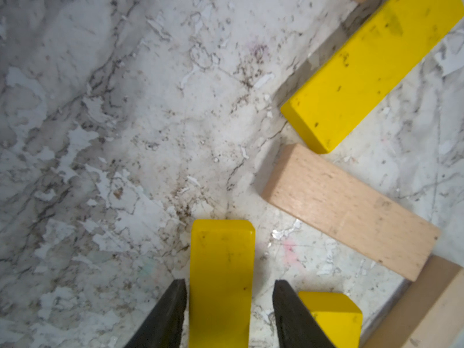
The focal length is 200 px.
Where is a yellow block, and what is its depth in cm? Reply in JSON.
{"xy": [405, 28], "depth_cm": 8.8}
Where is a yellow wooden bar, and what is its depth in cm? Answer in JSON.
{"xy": [336, 313], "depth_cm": 9.7}
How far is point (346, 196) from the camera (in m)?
0.093
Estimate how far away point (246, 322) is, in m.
0.088
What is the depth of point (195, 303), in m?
0.086
